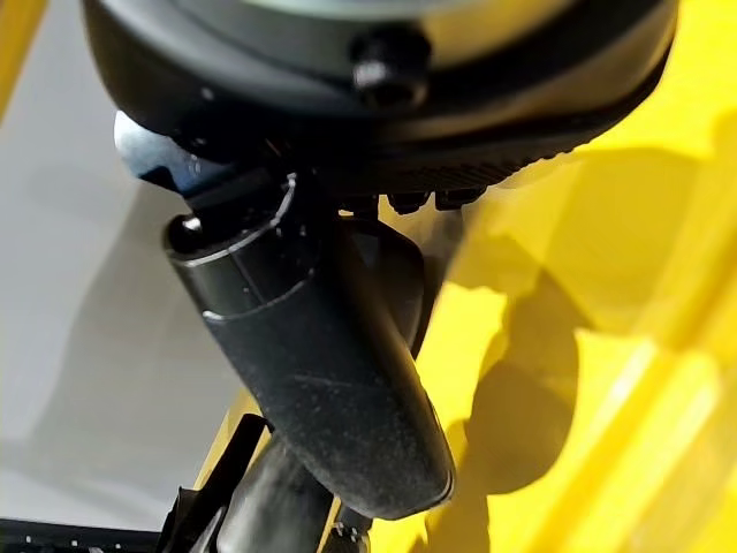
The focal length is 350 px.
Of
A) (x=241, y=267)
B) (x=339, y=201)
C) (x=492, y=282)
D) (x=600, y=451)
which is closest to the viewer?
(x=241, y=267)

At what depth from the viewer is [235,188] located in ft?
0.21

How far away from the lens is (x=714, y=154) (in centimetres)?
10.9

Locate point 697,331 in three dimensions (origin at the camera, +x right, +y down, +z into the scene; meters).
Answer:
(0.105, 0.014, 0.110)

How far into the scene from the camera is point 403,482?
0.295 ft

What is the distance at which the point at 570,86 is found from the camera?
2.00 inches

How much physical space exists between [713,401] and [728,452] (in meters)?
0.01

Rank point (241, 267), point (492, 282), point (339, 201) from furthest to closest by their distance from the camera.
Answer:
point (492, 282), point (339, 201), point (241, 267)

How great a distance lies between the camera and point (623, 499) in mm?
116

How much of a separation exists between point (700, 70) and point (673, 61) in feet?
0.04

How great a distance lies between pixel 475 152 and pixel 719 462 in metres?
0.12

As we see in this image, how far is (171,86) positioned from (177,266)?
29 mm

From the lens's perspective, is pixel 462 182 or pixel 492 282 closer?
pixel 462 182

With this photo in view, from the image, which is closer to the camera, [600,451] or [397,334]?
[397,334]

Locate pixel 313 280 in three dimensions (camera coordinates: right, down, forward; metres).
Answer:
(-0.010, -0.001, 0.065)

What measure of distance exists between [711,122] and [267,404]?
0.16 meters

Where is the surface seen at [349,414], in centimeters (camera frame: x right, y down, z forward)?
(-0.4, 2.8, 7.7)

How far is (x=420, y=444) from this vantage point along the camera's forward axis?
8.8 centimetres

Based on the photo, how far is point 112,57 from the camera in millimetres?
49

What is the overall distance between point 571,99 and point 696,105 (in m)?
0.11

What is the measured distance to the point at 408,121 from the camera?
53 millimetres

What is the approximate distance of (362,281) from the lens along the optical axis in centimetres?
7.5
